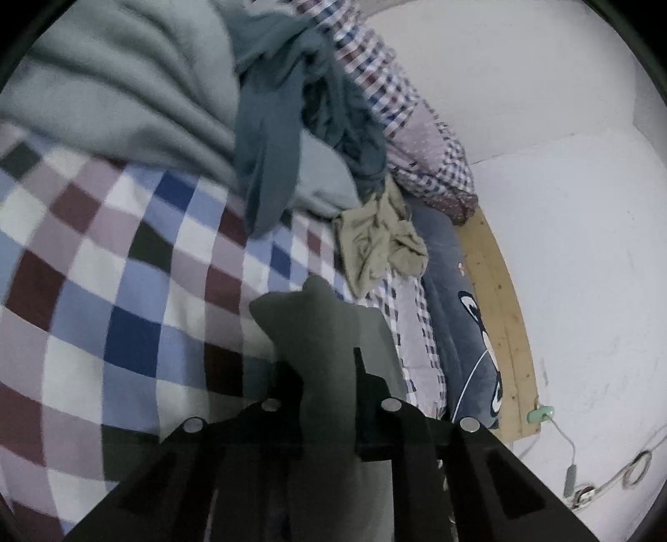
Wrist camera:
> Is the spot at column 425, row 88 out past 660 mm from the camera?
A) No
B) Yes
B) Yes
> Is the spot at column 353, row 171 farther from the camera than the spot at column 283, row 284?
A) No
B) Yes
B) Yes
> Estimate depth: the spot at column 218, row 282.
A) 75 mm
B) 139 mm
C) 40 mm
B) 139 mm
